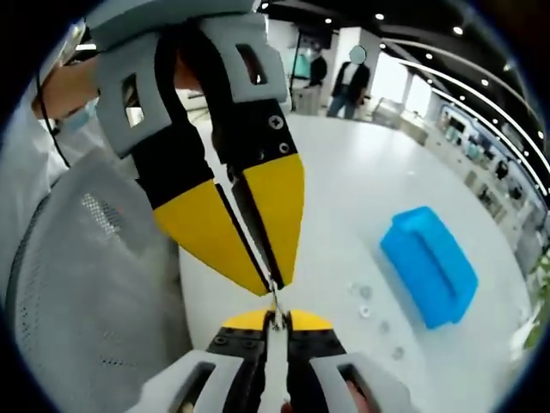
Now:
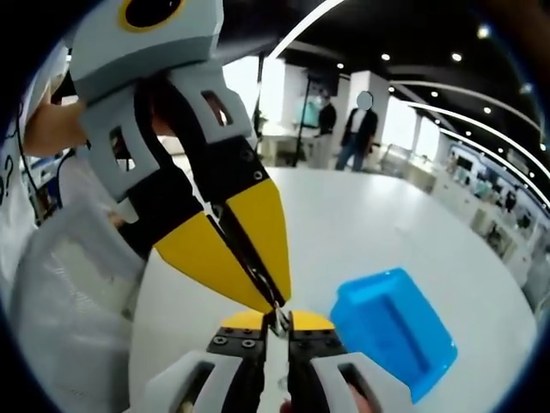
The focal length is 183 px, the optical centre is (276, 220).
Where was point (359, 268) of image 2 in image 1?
[389, 207]
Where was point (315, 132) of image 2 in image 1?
[305, 83]
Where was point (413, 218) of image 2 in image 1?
[418, 168]
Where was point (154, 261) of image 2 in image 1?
hidden
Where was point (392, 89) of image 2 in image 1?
[383, 46]
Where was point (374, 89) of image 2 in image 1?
[365, 44]
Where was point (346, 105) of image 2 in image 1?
[335, 58]
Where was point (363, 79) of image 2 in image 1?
[354, 35]
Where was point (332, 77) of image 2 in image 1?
[324, 32]
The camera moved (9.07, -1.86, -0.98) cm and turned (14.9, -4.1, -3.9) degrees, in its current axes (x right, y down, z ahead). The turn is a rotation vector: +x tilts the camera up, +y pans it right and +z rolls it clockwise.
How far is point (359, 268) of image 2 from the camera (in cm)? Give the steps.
Same point in image 1: (389, 207)
Lens distortion: too large to triangulate
Depth by eye ~ 29.6 cm
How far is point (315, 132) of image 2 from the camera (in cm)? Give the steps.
Same point in image 1: (305, 83)
Lens distortion: too large to triangulate
Depth by eye ~ 203.4 cm
